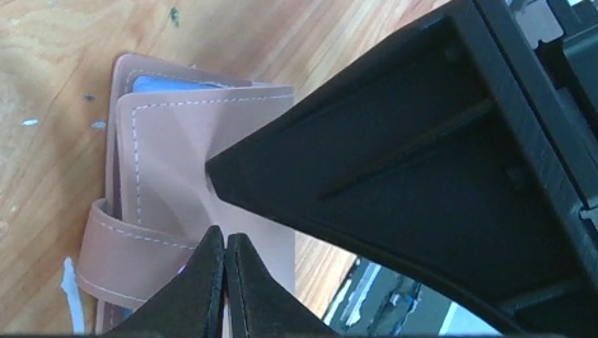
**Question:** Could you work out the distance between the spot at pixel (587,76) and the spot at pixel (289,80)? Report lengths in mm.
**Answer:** I'd say 123mm.

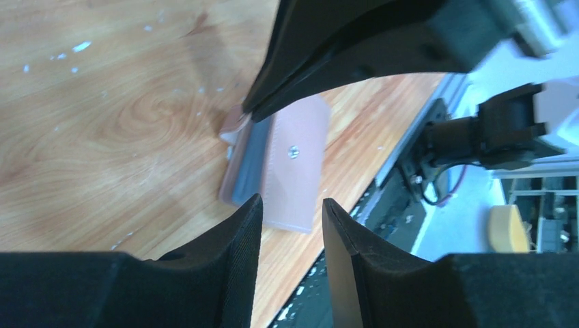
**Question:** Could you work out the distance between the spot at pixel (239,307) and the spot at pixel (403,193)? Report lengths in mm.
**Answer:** I'd say 337mm.

